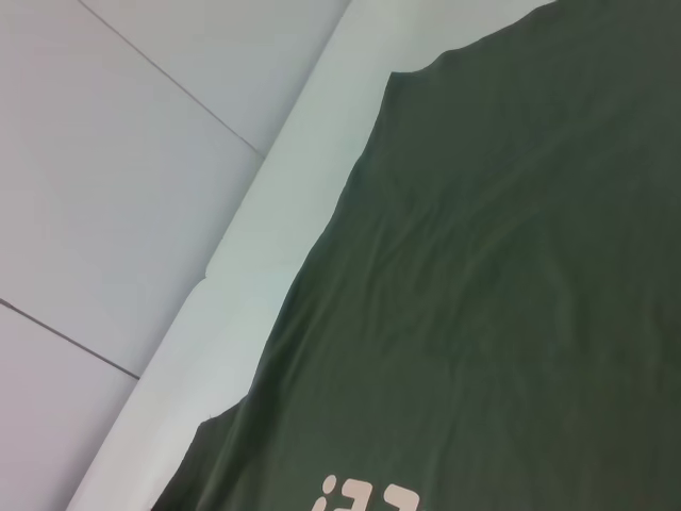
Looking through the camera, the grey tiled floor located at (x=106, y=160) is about 0.841 m away.
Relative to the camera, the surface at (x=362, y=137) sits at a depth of 0.773 m.
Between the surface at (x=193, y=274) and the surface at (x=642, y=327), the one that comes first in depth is the surface at (x=642, y=327).
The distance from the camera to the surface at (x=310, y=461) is 0.485 m.
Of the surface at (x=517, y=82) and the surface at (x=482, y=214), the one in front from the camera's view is the surface at (x=482, y=214).
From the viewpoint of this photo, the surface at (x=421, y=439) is 0.418 m away.
